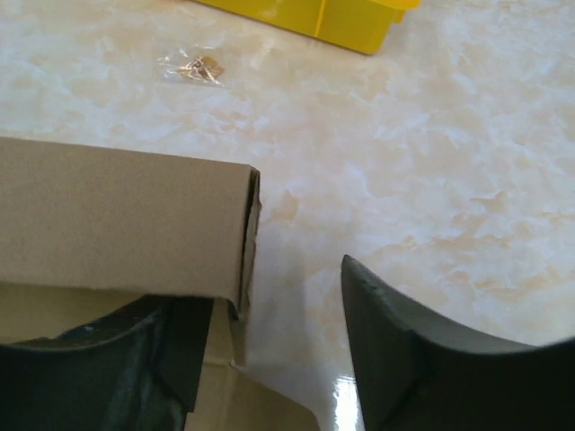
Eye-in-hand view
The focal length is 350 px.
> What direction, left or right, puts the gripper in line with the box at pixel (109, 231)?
left
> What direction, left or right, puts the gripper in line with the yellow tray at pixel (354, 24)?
right
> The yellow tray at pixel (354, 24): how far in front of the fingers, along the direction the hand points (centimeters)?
19.0
